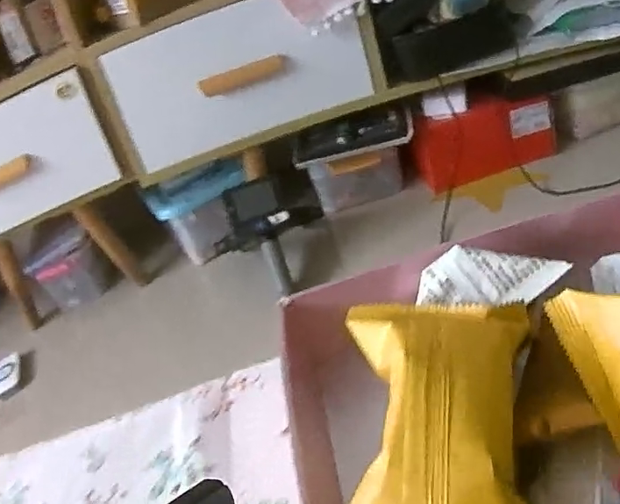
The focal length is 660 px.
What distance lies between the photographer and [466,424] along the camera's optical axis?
0.195 m

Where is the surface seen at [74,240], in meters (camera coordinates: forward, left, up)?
(1.037, 0.391, 0.027)

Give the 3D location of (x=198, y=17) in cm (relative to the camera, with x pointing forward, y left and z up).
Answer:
(85.1, 16.0, 32.0)

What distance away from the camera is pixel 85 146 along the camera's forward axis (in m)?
0.910

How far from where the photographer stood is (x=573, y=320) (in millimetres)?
237

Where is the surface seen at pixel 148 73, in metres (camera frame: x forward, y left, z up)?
(0.879, 0.231, 0.250)

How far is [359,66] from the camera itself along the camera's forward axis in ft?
3.036

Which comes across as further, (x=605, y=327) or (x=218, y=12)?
(x=218, y=12)

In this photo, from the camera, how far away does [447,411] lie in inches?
7.85

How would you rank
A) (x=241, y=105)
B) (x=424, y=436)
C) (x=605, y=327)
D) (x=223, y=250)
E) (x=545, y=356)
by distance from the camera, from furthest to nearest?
1. (x=223, y=250)
2. (x=241, y=105)
3. (x=545, y=356)
4. (x=605, y=327)
5. (x=424, y=436)

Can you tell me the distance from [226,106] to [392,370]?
2.502 ft

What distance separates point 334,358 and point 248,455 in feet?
0.211

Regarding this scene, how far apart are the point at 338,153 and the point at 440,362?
32.08 inches

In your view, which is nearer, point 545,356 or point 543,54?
point 545,356

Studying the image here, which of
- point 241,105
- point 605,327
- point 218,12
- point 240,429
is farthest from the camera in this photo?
point 241,105

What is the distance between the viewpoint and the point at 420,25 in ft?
2.966

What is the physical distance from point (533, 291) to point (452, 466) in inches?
3.81

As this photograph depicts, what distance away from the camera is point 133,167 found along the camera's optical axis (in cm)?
94.9

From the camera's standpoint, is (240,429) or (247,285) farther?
(247,285)

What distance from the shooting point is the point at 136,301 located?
3.485 feet

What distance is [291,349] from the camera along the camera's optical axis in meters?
0.295

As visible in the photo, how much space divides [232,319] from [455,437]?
78.1cm

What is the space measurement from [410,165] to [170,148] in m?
0.408
